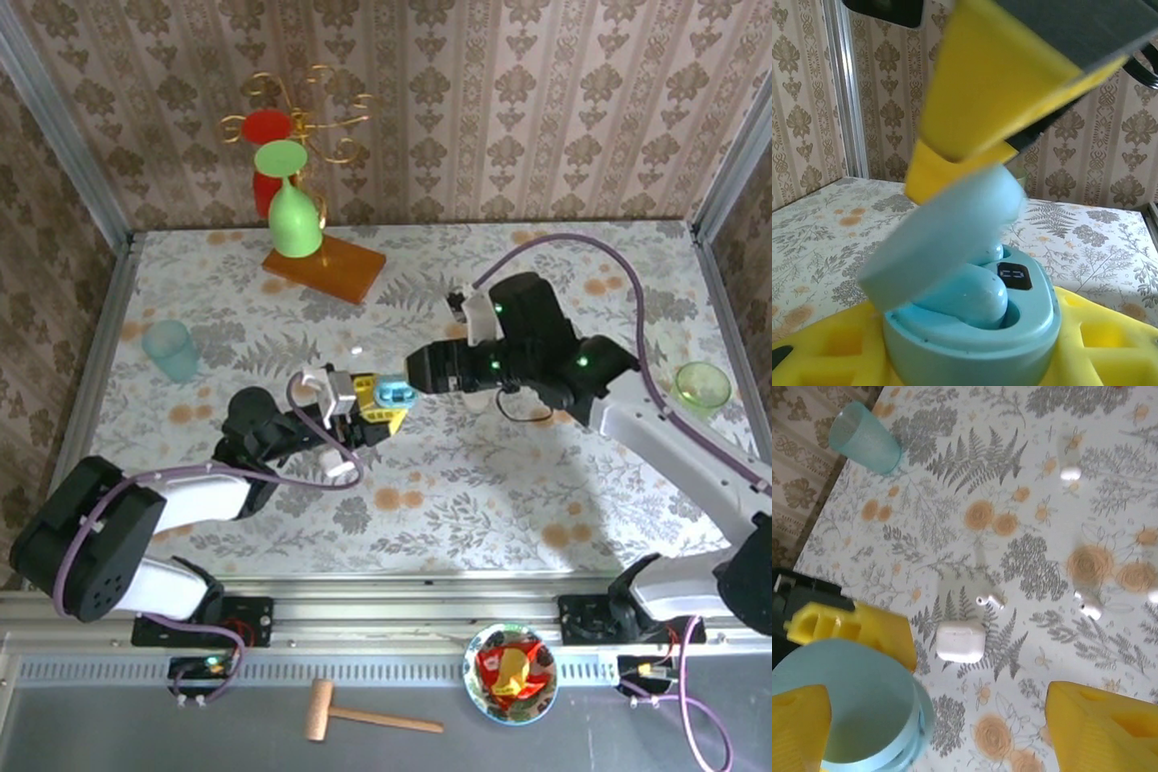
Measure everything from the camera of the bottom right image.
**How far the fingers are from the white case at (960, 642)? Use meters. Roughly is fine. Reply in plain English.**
The gap is 0.25m.

